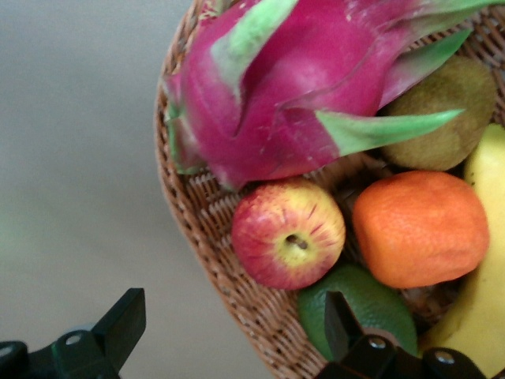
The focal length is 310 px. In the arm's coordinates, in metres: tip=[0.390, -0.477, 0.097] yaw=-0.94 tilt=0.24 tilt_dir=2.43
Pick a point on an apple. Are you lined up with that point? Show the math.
Apple: at (287, 234)
Spot straight below the gripper: (268, 252)
Error right in the picture: about 0.026 m
Error up in the picture: about 0.037 m
Picture right, in the arm's axes = (cos(yaw), sin(yaw)) = (cos(-0.94), sin(-0.94)) = (0.590, -0.808)
Picture up, in the arm's axes = (-sin(yaw), cos(yaw)) = (0.808, 0.590)
Move = error right * picture right + error up * picture up = 0.026 * (0.590, -0.808) + 0.037 * (0.808, 0.590) = (0.045, 0.001) m
New position = tip + move = (0.390, -0.477) + (0.045, 0.001) = (0.435, -0.476) m
Distance to move = sqrt(0.045^2 + 0.001^2) = 0.045 m
Lined up (within 0.02 m)? 0.045 >= 0.02, so no
